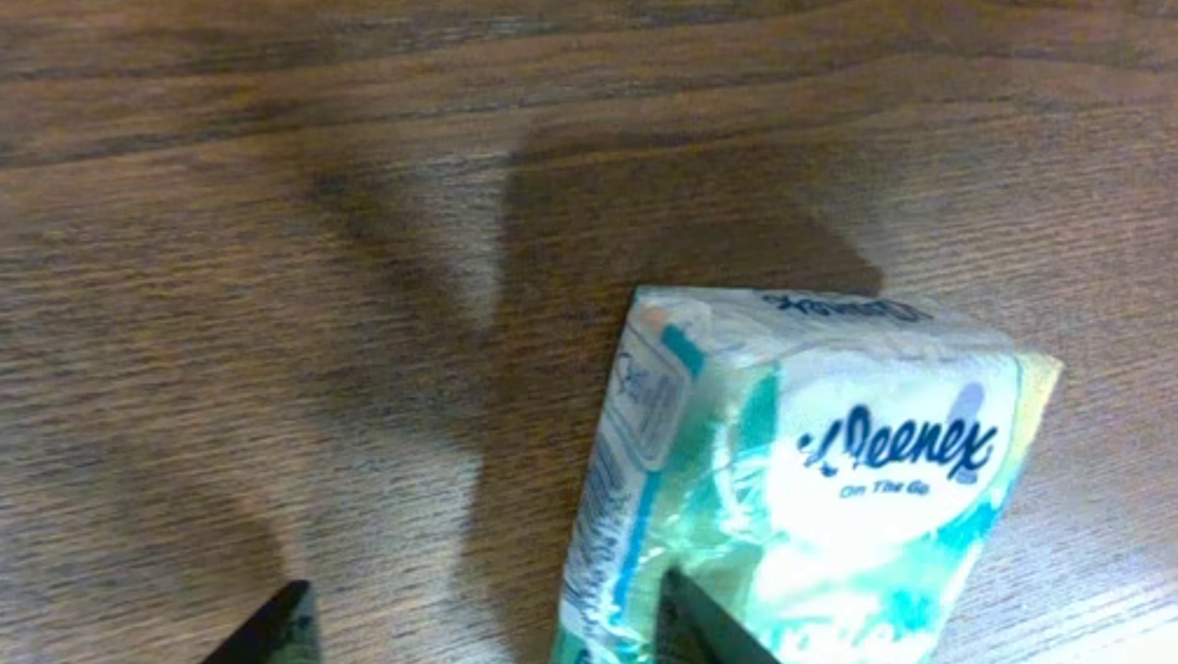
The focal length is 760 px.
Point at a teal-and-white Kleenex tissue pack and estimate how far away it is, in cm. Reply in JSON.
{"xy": [821, 419], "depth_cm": 8.8}
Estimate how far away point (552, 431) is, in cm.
10.5
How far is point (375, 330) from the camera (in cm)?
8.8
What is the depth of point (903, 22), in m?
0.097
